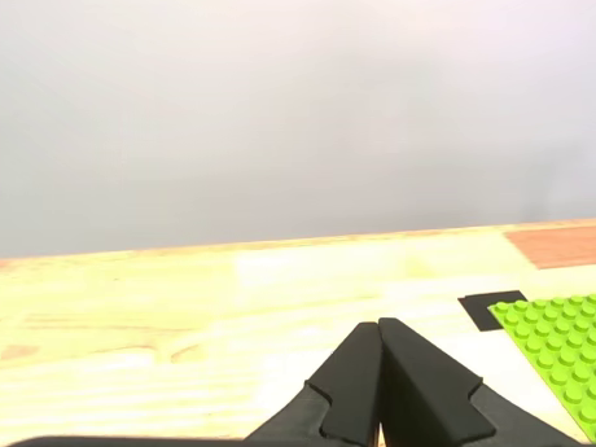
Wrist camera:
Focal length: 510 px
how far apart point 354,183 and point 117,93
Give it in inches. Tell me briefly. roughly 18.6 inches
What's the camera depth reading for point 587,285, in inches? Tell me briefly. Close to 16.3 inches.
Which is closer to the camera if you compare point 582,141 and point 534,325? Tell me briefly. Point 534,325 is nearer.
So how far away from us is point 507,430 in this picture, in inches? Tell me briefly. About 2.3 inches from the camera.
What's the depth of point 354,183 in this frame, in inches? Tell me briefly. 41.1 inches from the camera.
